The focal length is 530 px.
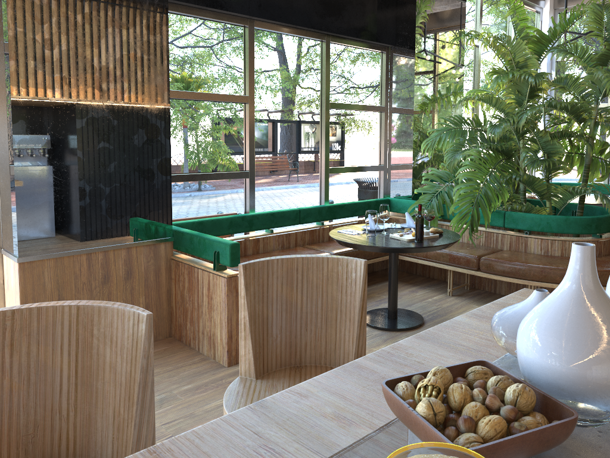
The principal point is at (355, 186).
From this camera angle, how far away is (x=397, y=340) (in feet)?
13.4

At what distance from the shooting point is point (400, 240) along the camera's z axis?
4.19 m

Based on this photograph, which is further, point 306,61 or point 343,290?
point 306,61

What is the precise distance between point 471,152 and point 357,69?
163 centimetres

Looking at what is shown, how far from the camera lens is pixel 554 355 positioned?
636mm

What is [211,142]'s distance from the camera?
473 cm

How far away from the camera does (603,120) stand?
17.9 feet

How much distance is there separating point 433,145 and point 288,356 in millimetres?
4260

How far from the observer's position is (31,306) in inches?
53.3

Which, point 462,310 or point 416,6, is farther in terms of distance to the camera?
point 416,6

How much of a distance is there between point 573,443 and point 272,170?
187 inches

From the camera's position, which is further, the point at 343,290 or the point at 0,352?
the point at 343,290

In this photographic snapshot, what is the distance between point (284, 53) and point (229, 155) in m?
1.19

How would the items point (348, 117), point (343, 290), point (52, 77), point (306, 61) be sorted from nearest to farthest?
point (343, 290) → point (52, 77) → point (306, 61) → point (348, 117)

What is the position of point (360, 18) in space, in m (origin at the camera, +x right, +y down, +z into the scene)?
(0.05, -1.83, 5.76)

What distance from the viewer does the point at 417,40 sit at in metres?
6.04

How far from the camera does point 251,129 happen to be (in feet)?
16.3

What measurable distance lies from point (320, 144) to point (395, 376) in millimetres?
4638

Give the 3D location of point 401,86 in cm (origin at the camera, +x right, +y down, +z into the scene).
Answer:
(53, -117, 619)

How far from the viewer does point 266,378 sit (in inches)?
72.8

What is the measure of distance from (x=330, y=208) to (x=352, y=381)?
447cm

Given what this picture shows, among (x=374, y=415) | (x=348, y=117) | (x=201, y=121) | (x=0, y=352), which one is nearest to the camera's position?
(x=374, y=415)

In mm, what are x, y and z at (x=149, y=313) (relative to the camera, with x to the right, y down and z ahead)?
(-512, 314, 1313)
